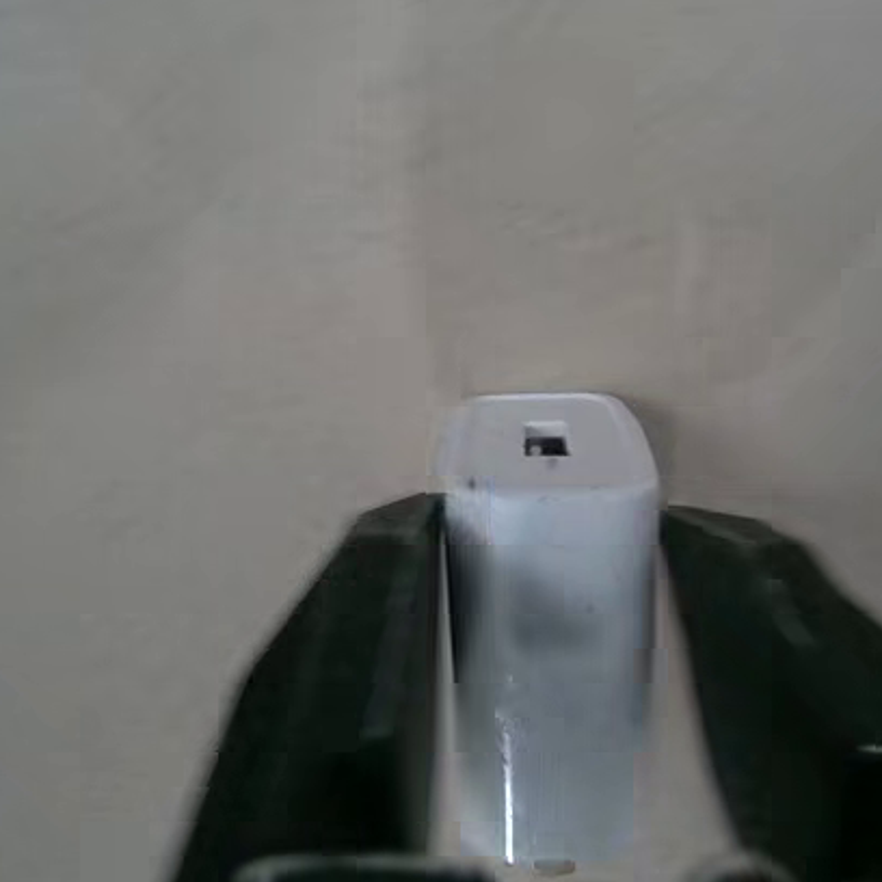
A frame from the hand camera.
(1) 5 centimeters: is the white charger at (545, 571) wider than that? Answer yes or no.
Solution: no
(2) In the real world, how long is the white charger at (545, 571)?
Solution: 5 centimeters
